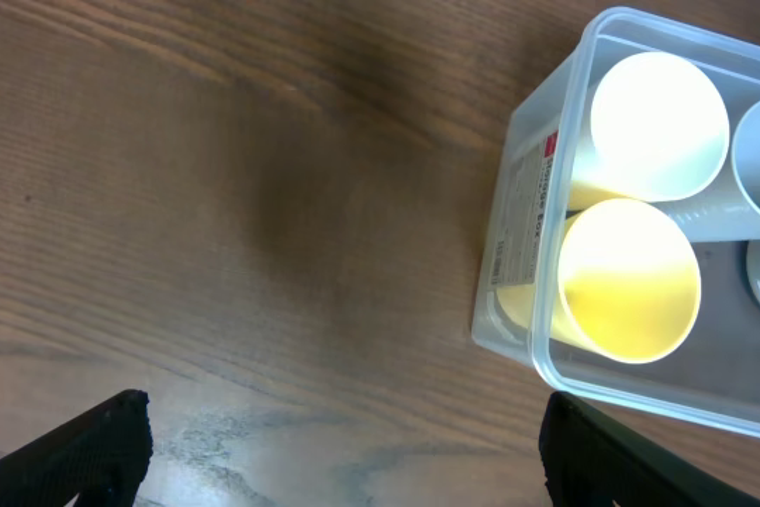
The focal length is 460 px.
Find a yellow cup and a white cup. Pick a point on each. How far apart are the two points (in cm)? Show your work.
Yellow cup: pixel (625, 310), depth ≈ 24.3 cm
White cup: pixel (653, 140), depth ≈ 22.7 cm
Difference in the image plane ≈ 8.7 cm
Depth difference = 24.3 - 22.7 = 1.6 cm
Total distance = √(difference in the image plane² + depth difference²) = √(8.7² + 1.6²) = 8.8 cm
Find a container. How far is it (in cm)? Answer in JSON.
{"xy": [712, 386], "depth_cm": 31.1}
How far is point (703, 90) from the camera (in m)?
0.230
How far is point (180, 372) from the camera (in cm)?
26.7
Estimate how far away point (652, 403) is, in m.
0.203
